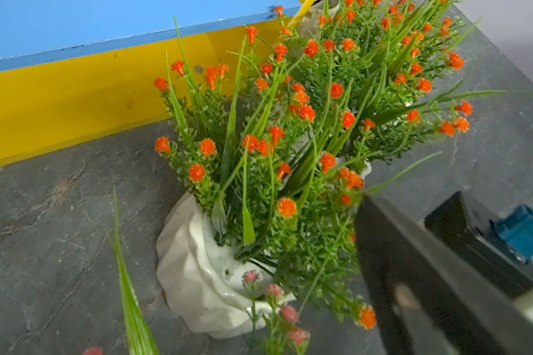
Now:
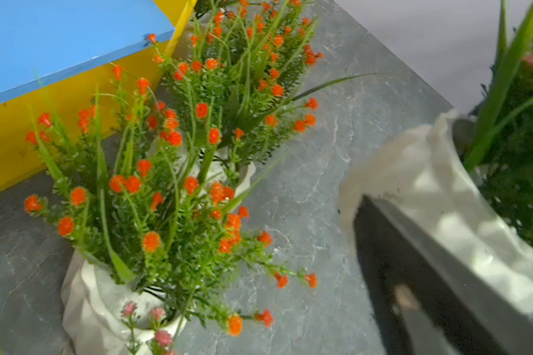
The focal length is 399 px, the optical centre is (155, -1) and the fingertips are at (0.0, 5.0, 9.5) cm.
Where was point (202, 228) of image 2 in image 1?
[331, 210]
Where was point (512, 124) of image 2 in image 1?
out of view
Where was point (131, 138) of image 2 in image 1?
[267, 102]
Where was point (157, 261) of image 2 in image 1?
[286, 230]
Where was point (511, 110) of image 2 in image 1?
out of view
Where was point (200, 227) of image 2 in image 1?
[328, 209]
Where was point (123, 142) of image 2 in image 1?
[259, 104]
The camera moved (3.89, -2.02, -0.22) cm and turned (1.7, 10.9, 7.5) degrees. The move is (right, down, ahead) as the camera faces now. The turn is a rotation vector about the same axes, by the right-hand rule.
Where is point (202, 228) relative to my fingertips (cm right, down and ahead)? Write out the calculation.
Match in image 1: (331, 210)
Lens distortion: small
Corrected for the turn = (331, 210) rotated by (-1.7, -10.9, -7.5) degrees = (273, 192)
Disparity in x = 273 − 202 = 71 px
Pixels from centre = 273 − 155 = 118 px
Depth = (focal length × move right − pixels from centre × move ahead) ÷ disparity = (399 × 3.89 − 118 × (-0.22)) ÷ 71 = (1552.11 − (-25.96)) ÷ 71 = 1578.07 ÷ 71 = 22.2 cm
Right of the camera ≈ 2.6 cm
Down from the camera ≈ 11.9 cm
From the fingertips = (right, down, depth) − fingertips = (2.6, 11.9, 22.2) − (0.0, 5.0, 9.5) = (2.6, 6.9, 12.7) cm
Between the fingers? no
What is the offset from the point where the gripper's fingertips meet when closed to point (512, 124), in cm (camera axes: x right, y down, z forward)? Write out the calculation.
Match in image 1: out of view, so can't triangulate
Depth ≈ 20.5 cm
Right of the camera ≈ 18.4 cm
Down from the camera ≈ 6.0 cm
From the fingertips = (right, down, depth) − fingertips = (18.4, 6.0, 20.5) − (0.0, 5.0, 9.5) = (18.4, 1.0, 11.0) cm
Between the fingers? no
